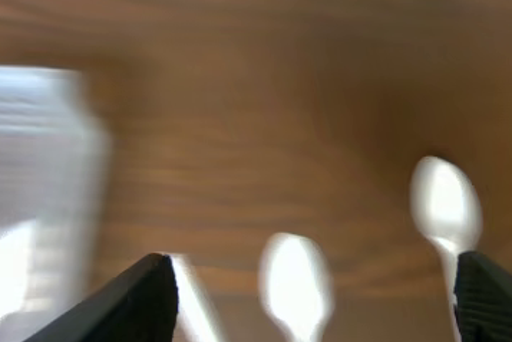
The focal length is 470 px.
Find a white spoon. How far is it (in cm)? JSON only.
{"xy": [297, 296], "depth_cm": 31.4}
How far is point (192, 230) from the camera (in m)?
0.326
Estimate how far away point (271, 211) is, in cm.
33.3
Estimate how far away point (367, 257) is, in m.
0.325
